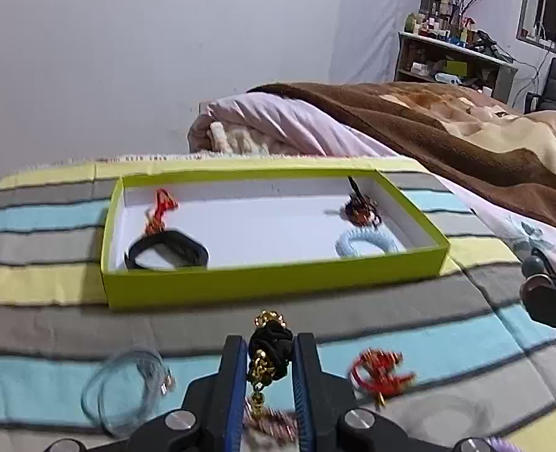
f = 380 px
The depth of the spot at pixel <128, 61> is 1.16 m.
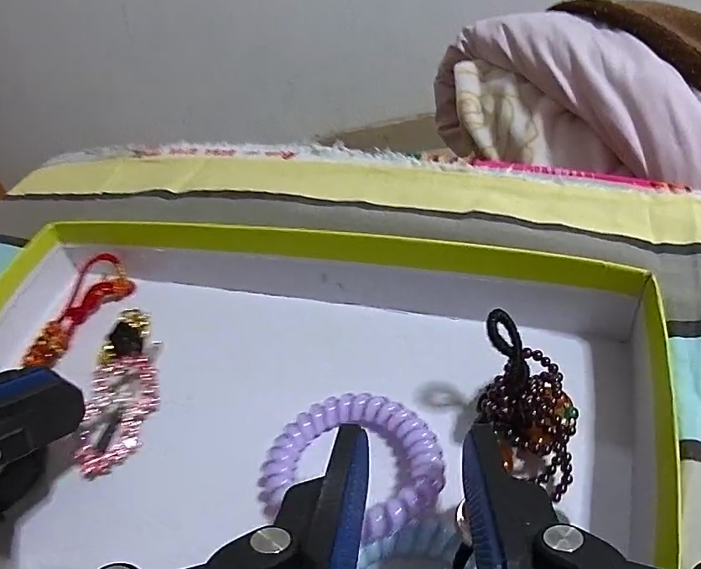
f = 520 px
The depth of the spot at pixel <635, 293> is 0.15 m.
